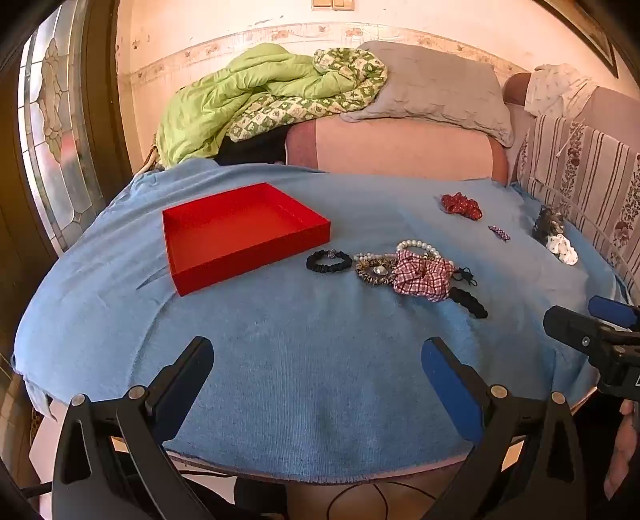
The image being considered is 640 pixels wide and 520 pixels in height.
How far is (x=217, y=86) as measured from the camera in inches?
23.96

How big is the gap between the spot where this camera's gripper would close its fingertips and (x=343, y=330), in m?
0.118

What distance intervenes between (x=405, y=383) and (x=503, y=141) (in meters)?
0.963

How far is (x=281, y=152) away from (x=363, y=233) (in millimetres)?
523

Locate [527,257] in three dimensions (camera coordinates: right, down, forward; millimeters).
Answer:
(396, -19, 338)

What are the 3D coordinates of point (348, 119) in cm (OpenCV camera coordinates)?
(9.4, -46.2, 66.4)

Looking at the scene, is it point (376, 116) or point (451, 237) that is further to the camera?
point (376, 116)

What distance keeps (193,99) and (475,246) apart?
3.039 feet

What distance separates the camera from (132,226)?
41.3cm

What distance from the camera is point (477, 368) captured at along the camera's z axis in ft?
0.626

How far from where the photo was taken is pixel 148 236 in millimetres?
394

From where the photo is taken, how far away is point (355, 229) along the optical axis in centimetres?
41.5

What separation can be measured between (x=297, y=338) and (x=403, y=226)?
0.295 m

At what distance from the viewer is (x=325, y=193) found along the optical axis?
0.546 metres

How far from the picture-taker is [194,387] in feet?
0.265

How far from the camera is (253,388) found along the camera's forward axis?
0.630ft

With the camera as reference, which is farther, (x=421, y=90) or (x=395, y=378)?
(x=421, y=90)

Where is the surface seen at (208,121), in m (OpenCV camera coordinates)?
(-0.349, -0.465, 0.628)

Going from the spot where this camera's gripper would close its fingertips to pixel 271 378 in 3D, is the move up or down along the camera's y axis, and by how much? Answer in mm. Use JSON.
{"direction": "down", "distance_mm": 63}

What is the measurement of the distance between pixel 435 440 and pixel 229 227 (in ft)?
1.400

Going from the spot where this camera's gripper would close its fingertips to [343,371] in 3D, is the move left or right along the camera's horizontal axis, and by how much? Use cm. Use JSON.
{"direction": "right", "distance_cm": 2.3}

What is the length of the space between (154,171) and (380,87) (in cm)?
81.1

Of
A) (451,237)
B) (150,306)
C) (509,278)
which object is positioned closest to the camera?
(150,306)

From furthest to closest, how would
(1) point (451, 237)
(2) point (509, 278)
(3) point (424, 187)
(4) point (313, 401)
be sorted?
(3) point (424, 187) > (1) point (451, 237) > (2) point (509, 278) > (4) point (313, 401)

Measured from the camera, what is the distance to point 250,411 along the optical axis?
0.177 meters

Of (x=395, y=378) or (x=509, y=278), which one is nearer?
(x=395, y=378)

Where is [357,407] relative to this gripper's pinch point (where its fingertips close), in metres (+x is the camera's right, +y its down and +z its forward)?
(0.033, 0.082, 0.049)
